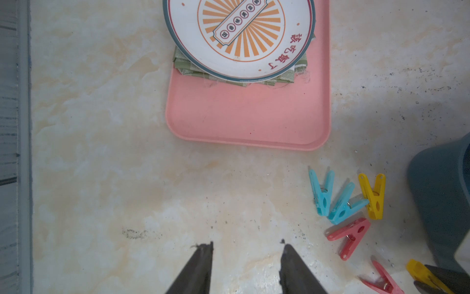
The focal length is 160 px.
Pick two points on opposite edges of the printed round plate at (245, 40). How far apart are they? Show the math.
Actual span ≈ 17.3 cm
Opposite edges: (174, 41), (310, 41)
Apparent span = 310 - 174 = 136 px
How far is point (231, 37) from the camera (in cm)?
22.5
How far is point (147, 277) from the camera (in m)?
0.193
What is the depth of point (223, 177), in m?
0.214
